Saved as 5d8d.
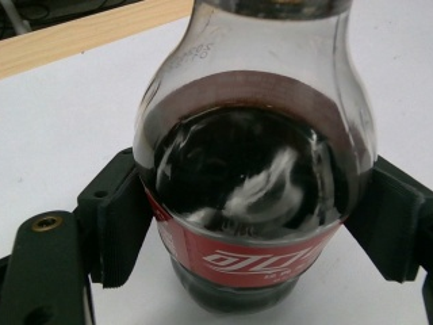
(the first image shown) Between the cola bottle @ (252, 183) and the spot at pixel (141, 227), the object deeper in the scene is the spot at pixel (141, 227).
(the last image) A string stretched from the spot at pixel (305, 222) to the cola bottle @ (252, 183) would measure 16 millimeters.
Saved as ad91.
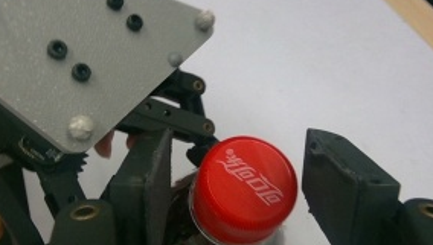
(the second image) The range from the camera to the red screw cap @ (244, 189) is 84 millimeters.
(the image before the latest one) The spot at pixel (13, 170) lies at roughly 189 millimeters from the camera.
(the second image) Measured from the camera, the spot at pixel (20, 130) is 94 millimeters away.
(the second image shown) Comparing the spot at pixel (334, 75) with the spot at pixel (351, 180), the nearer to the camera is the spot at pixel (351, 180).
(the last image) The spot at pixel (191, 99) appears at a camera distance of 172 millimeters.
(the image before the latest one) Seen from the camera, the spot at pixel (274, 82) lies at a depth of 67 millimeters.
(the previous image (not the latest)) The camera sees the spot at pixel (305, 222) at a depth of 71 millimeters.
